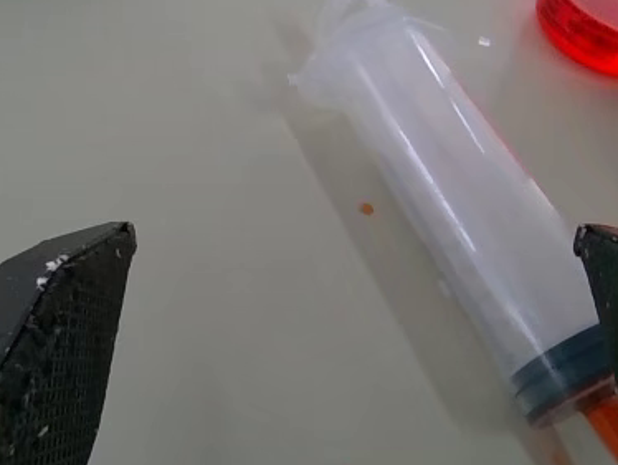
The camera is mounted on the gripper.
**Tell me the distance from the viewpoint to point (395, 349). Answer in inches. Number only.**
7.2

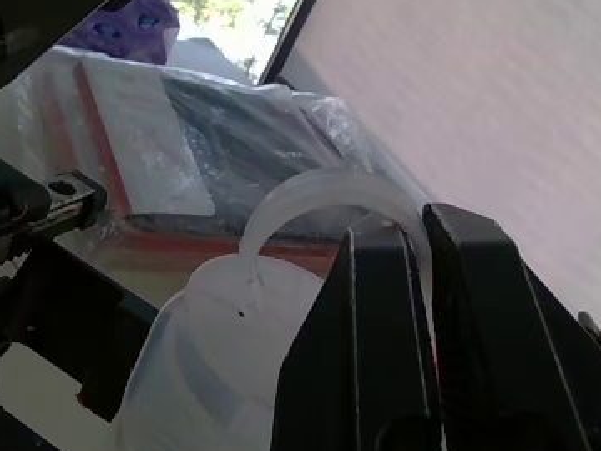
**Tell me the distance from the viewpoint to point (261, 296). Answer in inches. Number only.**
4.7

